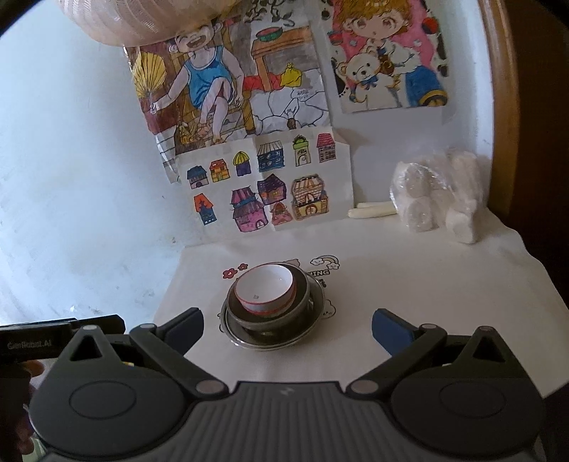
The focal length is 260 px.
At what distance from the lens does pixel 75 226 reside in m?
0.62

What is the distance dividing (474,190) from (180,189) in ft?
2.10

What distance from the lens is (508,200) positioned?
17.21 inches

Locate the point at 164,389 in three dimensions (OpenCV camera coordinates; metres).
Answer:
(-0.029, 0.033, 0.050)

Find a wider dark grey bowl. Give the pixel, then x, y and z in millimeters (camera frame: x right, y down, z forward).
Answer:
(270,324), at (-25, 104, 345)

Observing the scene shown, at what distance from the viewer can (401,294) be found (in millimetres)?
399

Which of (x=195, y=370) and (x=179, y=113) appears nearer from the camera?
(x=195, y=370)

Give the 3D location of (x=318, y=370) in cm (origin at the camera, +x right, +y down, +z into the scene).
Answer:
(4.1, 16.6, 32.9)

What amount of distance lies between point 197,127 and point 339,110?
0.978 feet

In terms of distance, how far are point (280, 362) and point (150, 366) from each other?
12.37 inches

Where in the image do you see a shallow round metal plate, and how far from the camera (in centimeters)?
(313,325), 35.5 centimeters

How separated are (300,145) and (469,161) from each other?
0.36 m

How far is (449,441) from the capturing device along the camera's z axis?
0.03 metres

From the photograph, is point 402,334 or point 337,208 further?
point 337,208

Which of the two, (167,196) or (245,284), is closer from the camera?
(245,284)

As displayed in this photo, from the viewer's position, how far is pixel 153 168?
0.54 metres

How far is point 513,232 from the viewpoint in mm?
411

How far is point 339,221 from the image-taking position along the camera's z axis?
61.0cm

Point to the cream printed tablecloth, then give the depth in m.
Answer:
(426, 295), 0.381 m

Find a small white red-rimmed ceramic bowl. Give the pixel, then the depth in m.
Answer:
(266, 288), 0.389 m

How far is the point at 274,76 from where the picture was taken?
439mm
